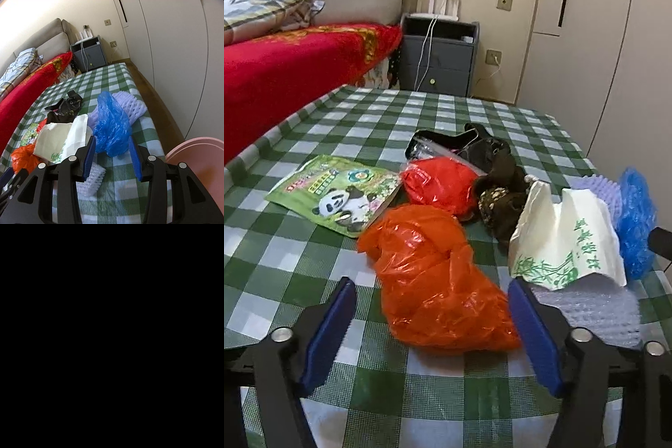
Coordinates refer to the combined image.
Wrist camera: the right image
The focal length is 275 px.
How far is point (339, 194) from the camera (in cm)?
23.6
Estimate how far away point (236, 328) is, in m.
0.130
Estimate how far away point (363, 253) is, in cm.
19.9
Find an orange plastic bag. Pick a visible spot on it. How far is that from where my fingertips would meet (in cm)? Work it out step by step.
Where the fingertips would meet: at (433, 281), depth ~ 13.1 cm
Orange plastic bag: at (433, 276), depth ~ 11.2 cm
Ahead = object depth - fingertip depth = 11.2 - 13.1 = -1.9 cm
Right of the fingertips ~ 0.0 cm
Down from the fingertips ~ -0.7 cm
Distance = sqrt(ahead**2 + right**2 + down**2) = sqrt((-1.9)**2 + 0.0**2 + (-0.7)**2) = 2.0 cm
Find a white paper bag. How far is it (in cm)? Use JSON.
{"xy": [563, 232], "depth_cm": 19.9}
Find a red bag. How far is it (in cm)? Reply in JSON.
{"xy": [438, 183], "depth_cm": 23.2}
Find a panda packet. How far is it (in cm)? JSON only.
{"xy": [340, 196], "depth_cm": 23.5}
